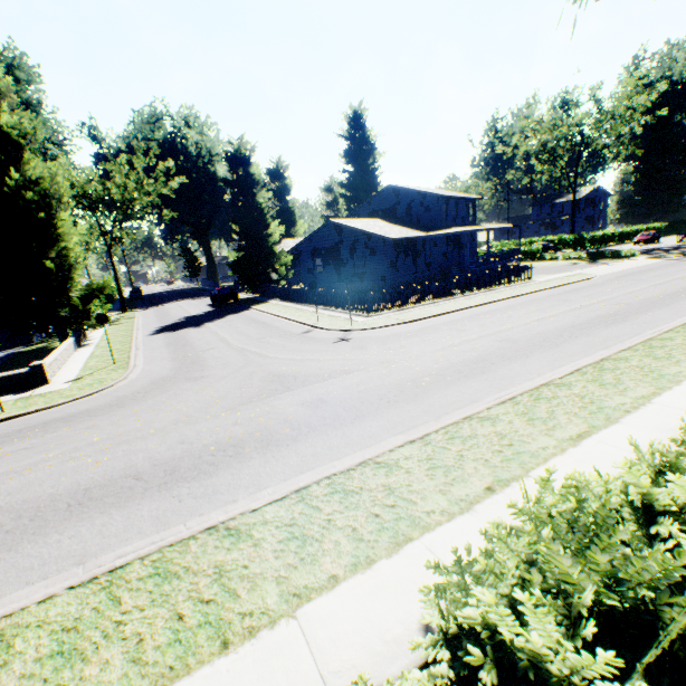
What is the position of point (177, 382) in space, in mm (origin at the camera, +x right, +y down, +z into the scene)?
(-5898, 1395, 12629)

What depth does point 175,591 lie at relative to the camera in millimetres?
4333

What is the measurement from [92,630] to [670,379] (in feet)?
38.1

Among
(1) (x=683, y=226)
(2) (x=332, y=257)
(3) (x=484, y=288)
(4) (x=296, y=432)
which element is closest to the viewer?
(4) (x=296, y=432)

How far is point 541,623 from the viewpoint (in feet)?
7.53

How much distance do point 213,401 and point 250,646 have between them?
24.7 feet

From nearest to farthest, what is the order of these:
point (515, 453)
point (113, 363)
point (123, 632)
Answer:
1. point (123, 632)
2. point (515, 453)
3. point (113, 363)

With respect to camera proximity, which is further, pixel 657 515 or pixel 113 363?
pixel 113 363

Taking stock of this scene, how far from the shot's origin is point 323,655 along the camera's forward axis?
3.49 metres

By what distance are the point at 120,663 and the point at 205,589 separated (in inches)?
37.6

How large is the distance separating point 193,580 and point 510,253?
4175 centimetres

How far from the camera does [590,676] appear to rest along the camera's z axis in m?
2.23

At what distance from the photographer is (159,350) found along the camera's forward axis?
18.4m

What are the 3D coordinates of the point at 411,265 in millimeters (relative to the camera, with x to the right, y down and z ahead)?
(6316, -7211, 33080)

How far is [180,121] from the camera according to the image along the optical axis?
57.1 m

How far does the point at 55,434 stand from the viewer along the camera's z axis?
9.46 meters

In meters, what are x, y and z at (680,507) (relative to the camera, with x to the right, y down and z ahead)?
(3.17, 1.55, 3.41)

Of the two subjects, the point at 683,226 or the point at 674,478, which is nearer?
the point at 674,478

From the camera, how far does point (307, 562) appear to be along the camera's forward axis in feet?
14.9

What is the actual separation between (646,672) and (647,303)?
734 inches

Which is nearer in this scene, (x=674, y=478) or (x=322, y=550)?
(x=674, y=478)

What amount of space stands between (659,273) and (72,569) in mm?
32766

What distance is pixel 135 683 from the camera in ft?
11.2
